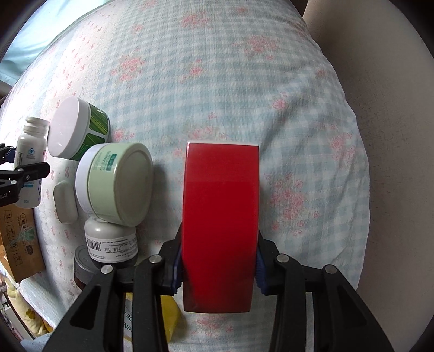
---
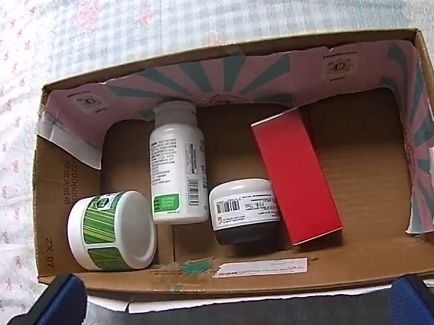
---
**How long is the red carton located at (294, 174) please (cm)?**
Approximately 10.3 cm.

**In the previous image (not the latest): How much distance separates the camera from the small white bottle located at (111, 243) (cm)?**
Approximately 11.8 cm.

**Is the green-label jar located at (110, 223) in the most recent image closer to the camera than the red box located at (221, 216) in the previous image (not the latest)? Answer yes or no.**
No.

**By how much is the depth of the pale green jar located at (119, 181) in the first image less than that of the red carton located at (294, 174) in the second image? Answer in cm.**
17.6 cm.

